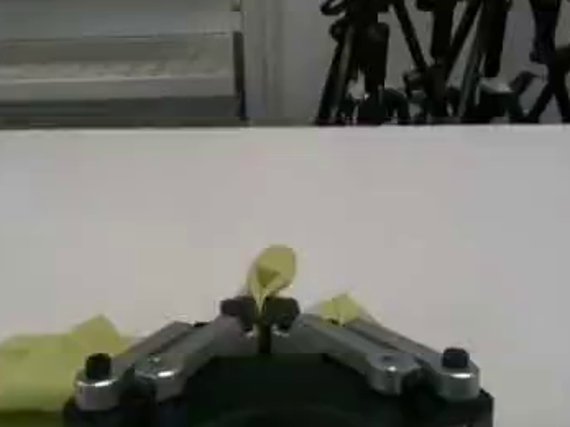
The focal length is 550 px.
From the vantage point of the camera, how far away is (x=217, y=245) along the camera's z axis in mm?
389

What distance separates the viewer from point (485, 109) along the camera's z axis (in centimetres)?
118.6

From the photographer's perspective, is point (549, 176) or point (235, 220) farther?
point (549, 176)

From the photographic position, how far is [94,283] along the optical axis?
350mm

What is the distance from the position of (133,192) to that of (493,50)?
93.7cm

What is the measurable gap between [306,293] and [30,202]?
26.2 centimetres

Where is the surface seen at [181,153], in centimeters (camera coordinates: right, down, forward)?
(-10.4, -6.0, 53.8)

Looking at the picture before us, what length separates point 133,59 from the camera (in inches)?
45.83

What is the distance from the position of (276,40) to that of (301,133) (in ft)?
3.119

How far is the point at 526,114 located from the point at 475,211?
1.045 meters

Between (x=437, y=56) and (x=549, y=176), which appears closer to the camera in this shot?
(x=549, y=176)

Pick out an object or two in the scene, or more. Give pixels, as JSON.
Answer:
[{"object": "shirt", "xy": [273, 273]}]

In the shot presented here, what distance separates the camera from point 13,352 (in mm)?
285

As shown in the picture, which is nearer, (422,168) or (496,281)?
(496,281)

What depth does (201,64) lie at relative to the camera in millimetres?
1109

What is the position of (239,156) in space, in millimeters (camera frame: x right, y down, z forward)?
(-46, -55, 527)

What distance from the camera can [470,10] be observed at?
1.141 m

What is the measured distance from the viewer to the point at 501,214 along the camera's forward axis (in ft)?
1.387
